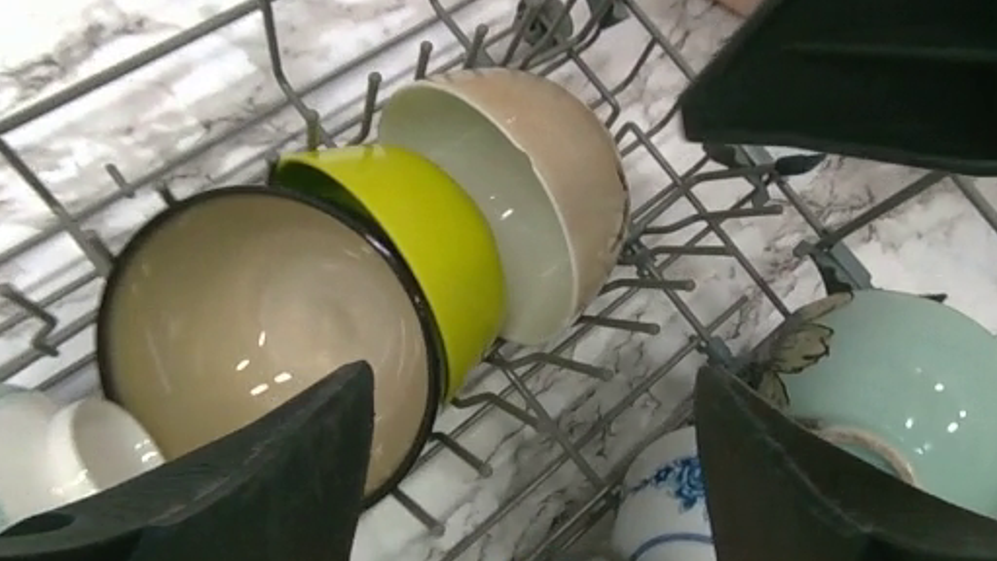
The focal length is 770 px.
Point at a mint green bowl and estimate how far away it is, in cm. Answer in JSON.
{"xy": [902, 394], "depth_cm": 28.8}
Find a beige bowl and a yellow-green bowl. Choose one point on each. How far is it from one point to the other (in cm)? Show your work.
Beige bowl: at (557, 180), depth ≈ 26.4 cm
Yellow-green bowl: at (415, 223), depth ≈ 25.8 cm
Difference in the image plane ≈ 5.0 cm
Depth difference = 26.4 - 25.8 = 0.6 cm
Straight-line distance = √(difference in the image plane² + depth difference²) = √(5.0² + 0.6²) = 5.0 cm
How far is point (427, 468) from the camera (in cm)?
36.2
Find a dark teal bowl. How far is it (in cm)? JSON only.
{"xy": [259, 324], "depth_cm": 29.1}
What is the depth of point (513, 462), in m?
0.37
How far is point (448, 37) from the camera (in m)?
0.43
